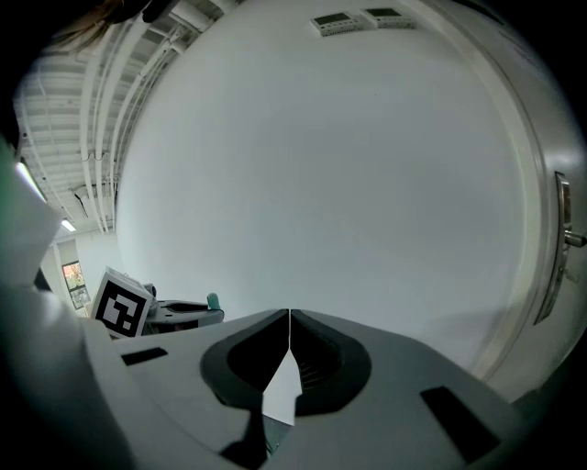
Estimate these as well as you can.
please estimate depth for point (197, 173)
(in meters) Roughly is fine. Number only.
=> 0.27
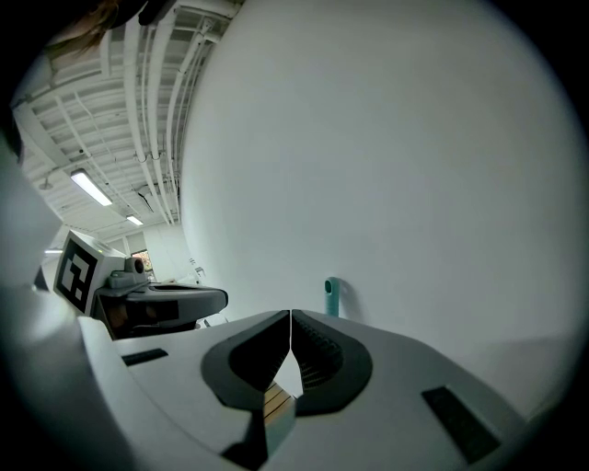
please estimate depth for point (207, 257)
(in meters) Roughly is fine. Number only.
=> 1.12
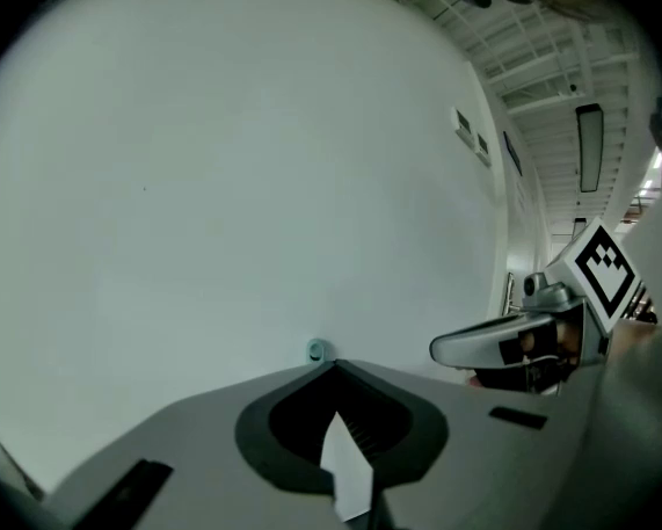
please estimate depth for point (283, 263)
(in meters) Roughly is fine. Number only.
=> 0.18
